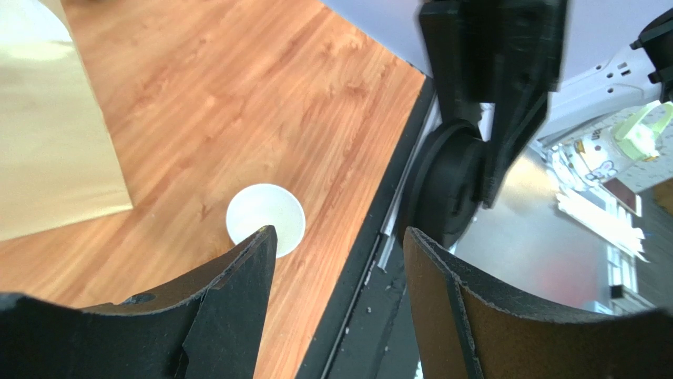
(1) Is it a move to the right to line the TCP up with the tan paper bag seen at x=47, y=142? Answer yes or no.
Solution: no
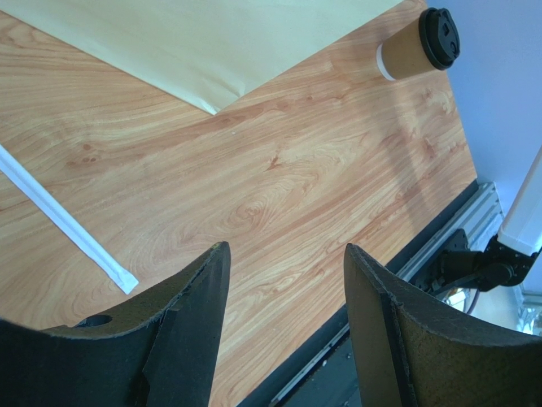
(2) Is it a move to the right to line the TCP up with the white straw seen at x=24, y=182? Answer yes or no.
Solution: no
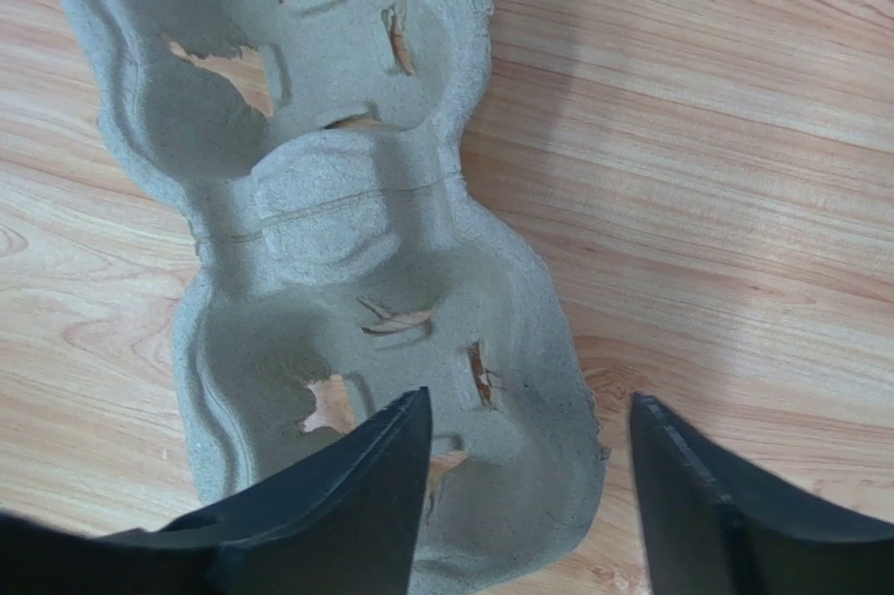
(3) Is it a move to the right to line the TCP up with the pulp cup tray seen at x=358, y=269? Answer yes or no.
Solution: no
